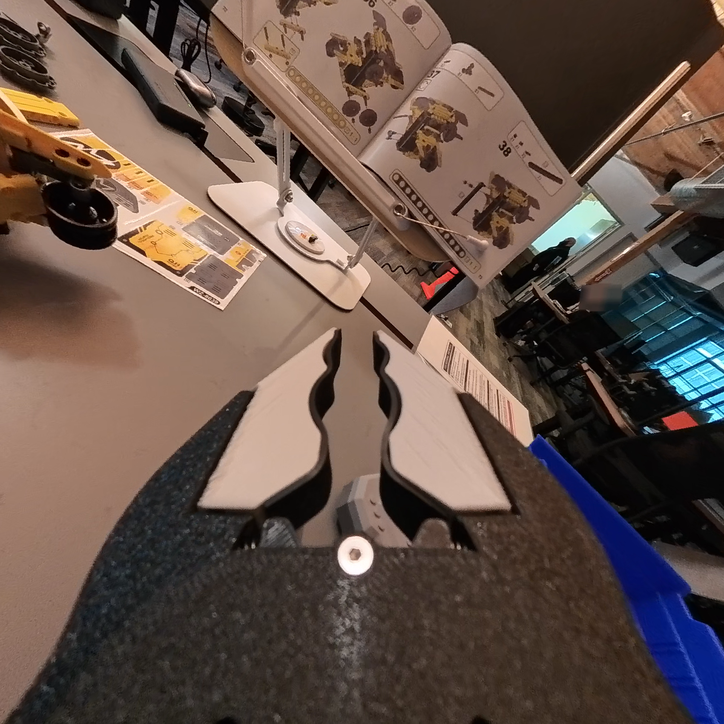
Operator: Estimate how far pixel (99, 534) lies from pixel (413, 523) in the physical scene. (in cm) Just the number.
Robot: 15.2
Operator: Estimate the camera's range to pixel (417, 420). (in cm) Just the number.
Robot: 8.5
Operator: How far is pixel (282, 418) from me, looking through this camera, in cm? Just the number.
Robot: 8.5
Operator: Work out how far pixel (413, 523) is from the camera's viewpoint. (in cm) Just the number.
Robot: 7.3
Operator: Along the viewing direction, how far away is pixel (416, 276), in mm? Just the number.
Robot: 3411
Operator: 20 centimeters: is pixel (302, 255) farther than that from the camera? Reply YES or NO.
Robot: YES
